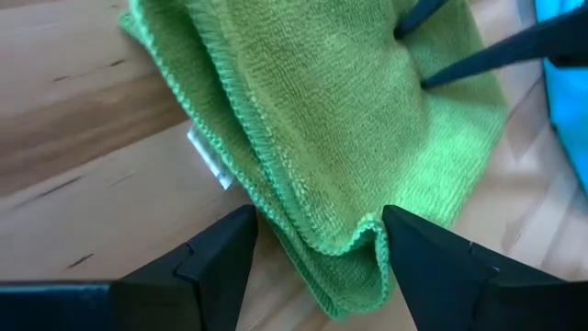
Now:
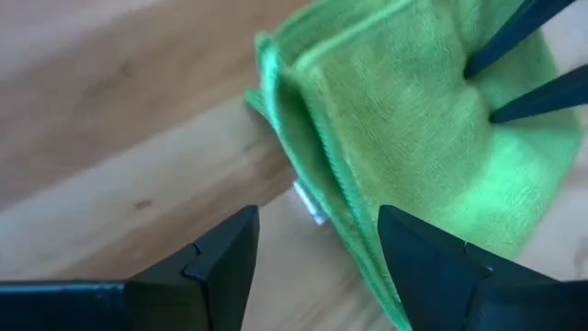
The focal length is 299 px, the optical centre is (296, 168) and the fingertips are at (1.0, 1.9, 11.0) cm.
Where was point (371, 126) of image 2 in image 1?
[288, 69]
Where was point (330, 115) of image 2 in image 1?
[231, 46]
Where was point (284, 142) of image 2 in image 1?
[163, 68]
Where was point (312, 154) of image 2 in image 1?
[206, 89]
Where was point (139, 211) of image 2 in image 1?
out of view
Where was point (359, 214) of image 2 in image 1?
[271, 169]
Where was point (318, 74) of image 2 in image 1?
out of view
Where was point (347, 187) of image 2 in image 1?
[255, 134]
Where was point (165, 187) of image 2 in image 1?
out of view
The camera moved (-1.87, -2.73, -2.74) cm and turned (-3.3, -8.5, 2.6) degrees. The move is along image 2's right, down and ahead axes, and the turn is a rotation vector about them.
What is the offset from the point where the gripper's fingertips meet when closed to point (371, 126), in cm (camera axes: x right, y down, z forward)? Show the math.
Same point in image 1: (288, 69)
Lens distortion: small
With the camera's turn undone = (288, 69) rotated by (3.3, 8.5, -2.6) degrees = (328, 48)
Shift in y = 48 − 126 = -78 px
Pixels from centre = 48 − 168 = -120 px
Depth = (focal length × move down − pixels from centre × move ahead) ÷ shift = (299 × (-2.73) − (-120) × (-2.74)) ÷ (-78) = (-816.27 − 328.8) ÷ (-78) = -1145.07 ÷ (-78) = 14.7 cm
Right of the camera = (x − centre x) × depth ÷ focal length = (371 − 296) × 14.7 ÷ 299 = 3.7 cm
Down from the camera = (y − centre y) × depth ÷ focal length = (126 − 168) × 14.7 ÷ 299 = -2.1 cm
Offset = (right, down, depth) − fingertips = (3.7, -2.1, 14.7) − (1.0, 1.9, 11.0) = (2.7, -4.0, 3.7) cm
Between the fingers? no
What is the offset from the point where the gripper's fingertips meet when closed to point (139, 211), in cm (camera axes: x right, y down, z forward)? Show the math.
Same point in image 1: out of view, so can't triangulate
Depth by eye ≈ 10.4 cm
Right of the camera = (x − centre x) × depth ÷ focal length = (139 − 296) × 10.4 ÷ 299 = -5.5 cm
Down from the camera = (y − centre y) × depth ÷ focal length = (211 − 168) × 10.4 ÷ 299 = 1.5 cm
Offset = (right, down, depth) − fingertips = (-5.5, 1.5, 10.4) − (1.0, 1.9, 11.0) = (-6.5, -0.4, -0.6) cm
Between the fingers? no
